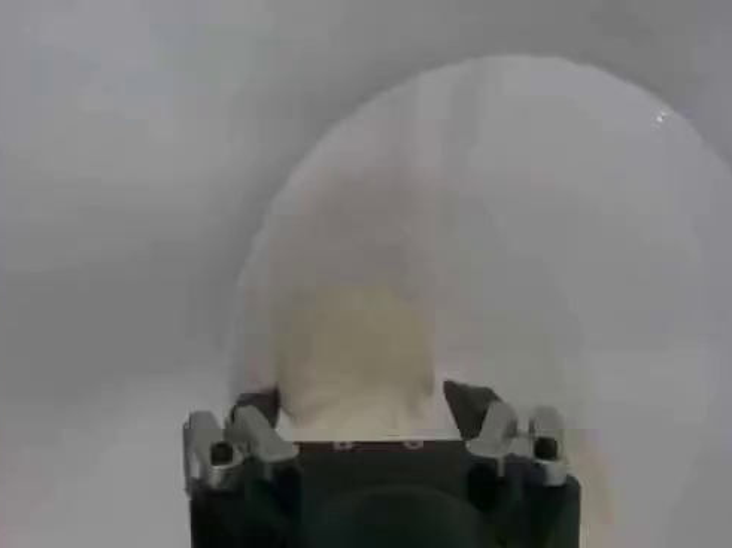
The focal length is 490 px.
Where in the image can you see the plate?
[579,224]

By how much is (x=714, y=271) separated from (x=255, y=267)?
257 mm

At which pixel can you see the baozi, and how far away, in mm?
(355, 358), 236 mm

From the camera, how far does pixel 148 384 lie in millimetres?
228

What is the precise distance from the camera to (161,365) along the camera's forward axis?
22.9cm

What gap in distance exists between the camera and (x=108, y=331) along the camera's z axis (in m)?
0.224

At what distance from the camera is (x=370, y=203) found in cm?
24.2

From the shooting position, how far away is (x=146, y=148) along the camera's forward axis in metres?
0.231

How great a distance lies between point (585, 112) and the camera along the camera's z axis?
25.7 centimetres

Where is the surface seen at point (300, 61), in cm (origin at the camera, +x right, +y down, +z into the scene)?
(-3.4, -10.9, 24.8)

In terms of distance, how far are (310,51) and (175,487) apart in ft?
0.749

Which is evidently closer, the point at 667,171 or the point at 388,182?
the point at 388,182

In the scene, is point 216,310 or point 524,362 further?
point 524,362

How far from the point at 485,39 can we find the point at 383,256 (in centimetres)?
13.5

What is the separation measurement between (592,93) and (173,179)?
0.216 metres

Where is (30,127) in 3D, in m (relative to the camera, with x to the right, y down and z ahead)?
(-0.157, -0.069, 0.219)

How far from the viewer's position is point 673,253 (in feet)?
0.923

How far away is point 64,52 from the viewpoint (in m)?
0.224

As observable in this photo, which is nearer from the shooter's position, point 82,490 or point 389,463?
point 389,463
